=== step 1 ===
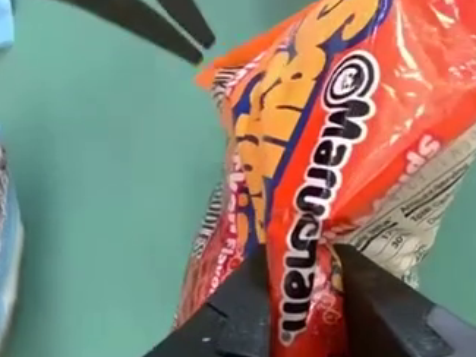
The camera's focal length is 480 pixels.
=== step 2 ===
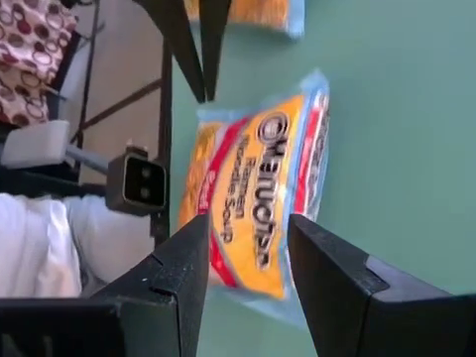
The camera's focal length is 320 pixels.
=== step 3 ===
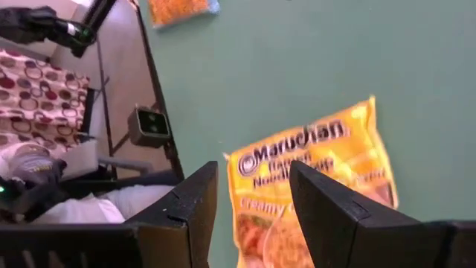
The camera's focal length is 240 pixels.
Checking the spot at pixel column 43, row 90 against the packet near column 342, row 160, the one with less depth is the packet near column 342, row 160.
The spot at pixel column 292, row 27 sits 252 mm from the camera.
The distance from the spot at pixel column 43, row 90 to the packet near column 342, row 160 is 2882 mm.
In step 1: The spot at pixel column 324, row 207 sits 86 mm from the camera.
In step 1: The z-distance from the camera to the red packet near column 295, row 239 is 86 mm.
